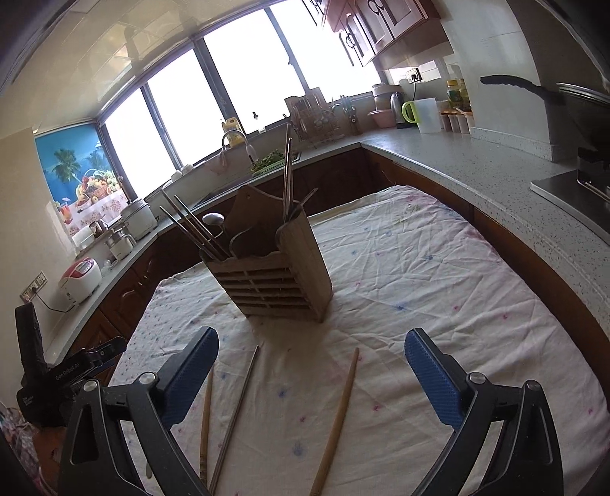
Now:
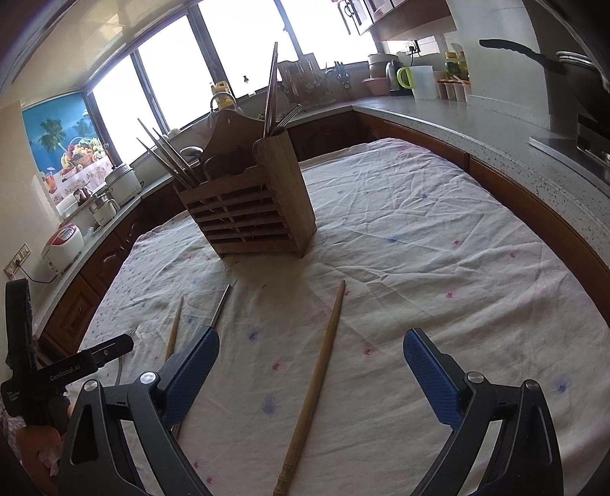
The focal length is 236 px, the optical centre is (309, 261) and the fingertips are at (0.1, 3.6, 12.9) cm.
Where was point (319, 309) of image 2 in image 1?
[337, 372]
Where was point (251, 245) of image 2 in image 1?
[275, 311]
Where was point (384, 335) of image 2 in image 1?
[389, 395]
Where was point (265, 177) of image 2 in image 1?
[288, 262]
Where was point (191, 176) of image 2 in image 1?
[217, 248]
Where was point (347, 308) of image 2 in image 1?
[360, 372]
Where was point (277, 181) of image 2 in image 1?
[298, 264]
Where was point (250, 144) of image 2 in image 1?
[272, 230]
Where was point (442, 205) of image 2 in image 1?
[446, 268]
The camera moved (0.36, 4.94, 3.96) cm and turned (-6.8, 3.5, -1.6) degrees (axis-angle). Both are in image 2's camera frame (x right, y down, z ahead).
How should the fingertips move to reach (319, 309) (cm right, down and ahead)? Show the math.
Match in image 1: (337, 372)
Lens distortion: too large to triangulate
Depth ≈ 20.7 cm
Right of the camera = (x - centre x) × depth / focal length = (319 - 309) × 20.7 / 236 = 0.9 cm
Down from the camera = (y - centre y) × depth / focal length = (309 - 261) × 20.7 / 236 = 4.2 cm
Offset = (right, down, depth) - fingertips = (0.9, 4.2, 20.7) - (0.1, 3.6, 12.9) = (0.8, 0.6, 7.8) cm
Between the fingers? no
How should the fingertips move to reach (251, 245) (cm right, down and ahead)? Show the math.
Match in image 1: (275, 311)
Lens distortion: small
With the camera's turn undone = (275, 311) rotated by (6.8, -3.5, 1.6) degrees = (260, 282)
Shift in y = 282 - 245 = 37 px
Pixels from centre = 282 - 261 = 21 px
Depth = (focal length × move down - pixels from centre × move ahead) / shift = (236 × 4.94 - 21 × 3.96) / 37 = (1165.84 - 83.16) / 37 = 1082.68 / 37 = 29.3 cm
Right of the camera ≈ -7.3 cm
Down from the camera ≈ -2.1 cm
Offset = (right, down, depth) - fingertips = (-7.3, -2.1, 29.3) - (0.1, 3.6, 12.9) = (-7.4, -5.7, 16.4) cm
Between the fingers? no
